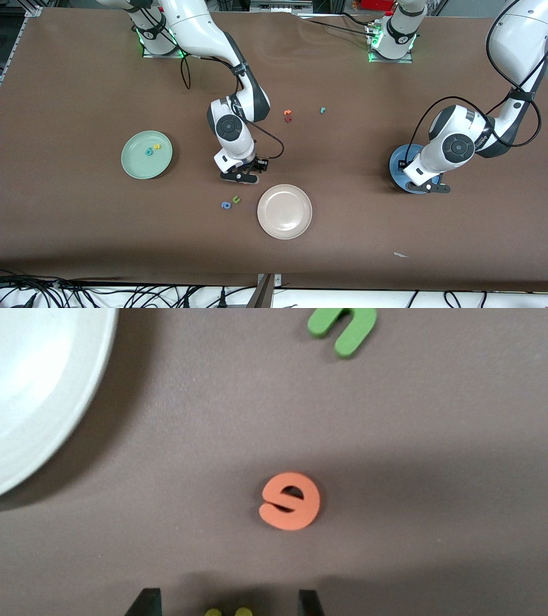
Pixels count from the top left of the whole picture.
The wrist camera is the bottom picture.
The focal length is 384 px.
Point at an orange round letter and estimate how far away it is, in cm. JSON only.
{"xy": [290, 503], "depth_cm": 16.7}
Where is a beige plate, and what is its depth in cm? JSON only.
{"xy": [8, 360], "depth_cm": 17.8}
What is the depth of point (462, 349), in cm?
16.3
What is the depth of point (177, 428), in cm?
17.7
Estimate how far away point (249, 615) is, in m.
0.18
